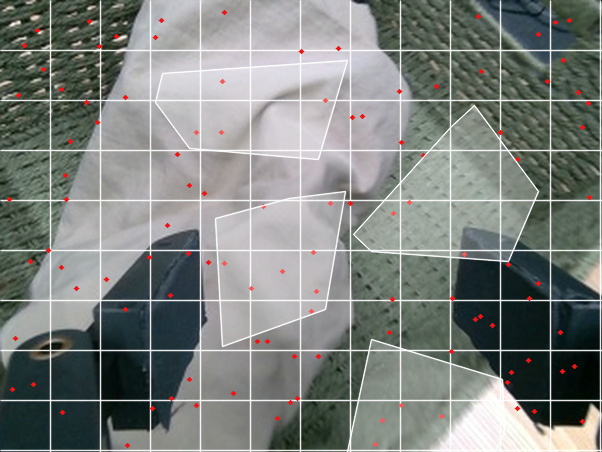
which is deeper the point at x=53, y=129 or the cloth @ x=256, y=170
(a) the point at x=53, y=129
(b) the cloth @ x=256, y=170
a
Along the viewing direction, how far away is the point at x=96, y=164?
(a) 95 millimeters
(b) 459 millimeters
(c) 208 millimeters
c
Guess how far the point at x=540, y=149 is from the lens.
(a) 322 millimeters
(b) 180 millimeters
a
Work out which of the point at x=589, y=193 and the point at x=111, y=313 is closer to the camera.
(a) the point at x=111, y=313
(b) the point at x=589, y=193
a
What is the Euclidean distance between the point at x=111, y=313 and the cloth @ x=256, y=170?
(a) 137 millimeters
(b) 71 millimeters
a
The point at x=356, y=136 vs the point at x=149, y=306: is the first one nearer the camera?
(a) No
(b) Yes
a
